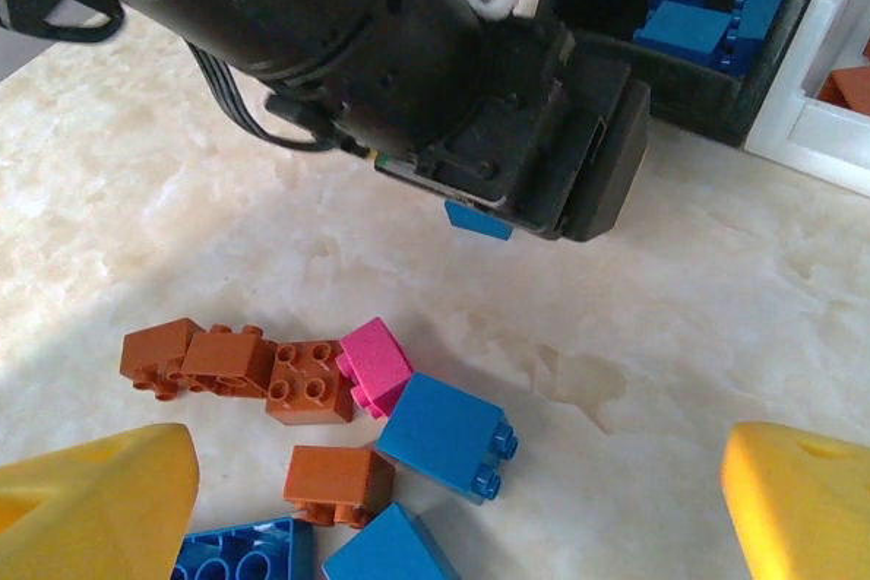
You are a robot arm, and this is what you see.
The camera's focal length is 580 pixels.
Discarding the one that sits lower in the picture, which of the orange-brown lego seen at column 335, row 485 or the pink lego seen at column 375, row 361 is kept?
the pink lego
Which of the pink lego seen at column 375, row 361 or the orange-brown lego seen at column 335, row 485 leaves more empty space between itself and the bottom of the image?
the pink lego
